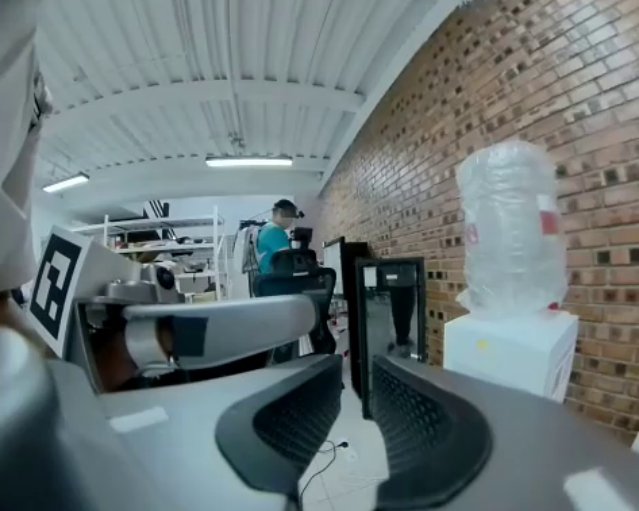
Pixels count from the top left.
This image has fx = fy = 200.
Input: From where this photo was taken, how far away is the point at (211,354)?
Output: 0.09m.
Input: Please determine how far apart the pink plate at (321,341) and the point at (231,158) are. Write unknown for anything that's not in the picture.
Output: unknown
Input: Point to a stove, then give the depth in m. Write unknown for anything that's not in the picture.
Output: unknown
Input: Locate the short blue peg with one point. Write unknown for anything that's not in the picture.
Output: unknown
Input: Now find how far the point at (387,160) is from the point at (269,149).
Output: 2.22m.
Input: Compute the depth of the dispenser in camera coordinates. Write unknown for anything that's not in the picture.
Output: 0.27m.
